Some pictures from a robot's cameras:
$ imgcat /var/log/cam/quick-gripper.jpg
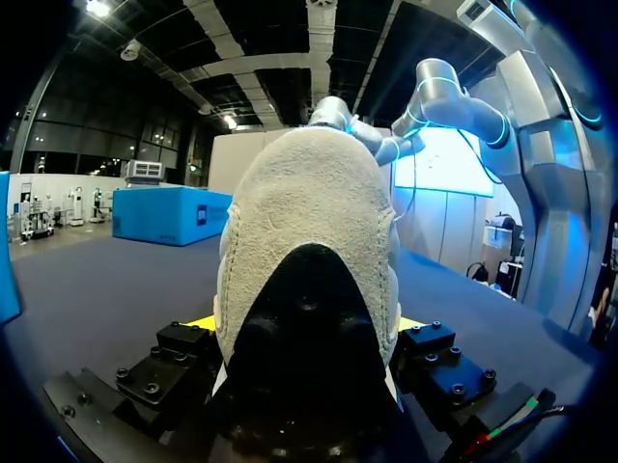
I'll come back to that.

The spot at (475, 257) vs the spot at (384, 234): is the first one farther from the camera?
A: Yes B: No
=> A
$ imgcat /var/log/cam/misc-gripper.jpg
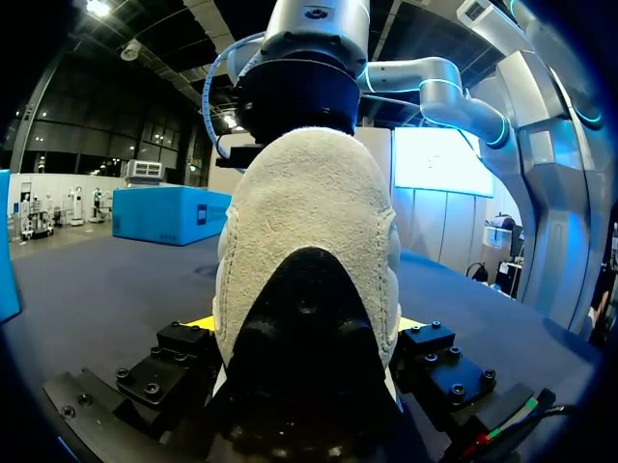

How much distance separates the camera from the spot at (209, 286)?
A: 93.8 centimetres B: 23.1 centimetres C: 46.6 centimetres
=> B
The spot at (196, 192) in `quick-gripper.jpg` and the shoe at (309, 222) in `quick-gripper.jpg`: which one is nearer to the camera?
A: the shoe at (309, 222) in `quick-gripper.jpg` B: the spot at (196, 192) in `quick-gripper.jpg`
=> A
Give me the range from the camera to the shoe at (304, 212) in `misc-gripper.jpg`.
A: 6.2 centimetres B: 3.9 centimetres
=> A
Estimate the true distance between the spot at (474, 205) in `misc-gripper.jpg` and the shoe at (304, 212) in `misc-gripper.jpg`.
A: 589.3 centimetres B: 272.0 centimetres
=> B
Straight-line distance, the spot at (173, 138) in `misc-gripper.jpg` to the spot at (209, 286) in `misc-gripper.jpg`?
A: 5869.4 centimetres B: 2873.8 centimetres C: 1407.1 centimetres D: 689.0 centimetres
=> D
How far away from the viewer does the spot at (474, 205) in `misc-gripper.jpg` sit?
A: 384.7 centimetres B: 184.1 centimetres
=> B
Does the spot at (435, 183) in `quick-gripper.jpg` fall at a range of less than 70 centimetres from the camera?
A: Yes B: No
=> B
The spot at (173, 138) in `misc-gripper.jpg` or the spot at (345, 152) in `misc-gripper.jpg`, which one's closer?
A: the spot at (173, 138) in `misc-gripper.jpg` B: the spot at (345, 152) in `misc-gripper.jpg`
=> B
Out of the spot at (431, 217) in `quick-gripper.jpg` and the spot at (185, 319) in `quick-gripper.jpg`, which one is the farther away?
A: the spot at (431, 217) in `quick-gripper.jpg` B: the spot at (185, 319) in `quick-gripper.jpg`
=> A
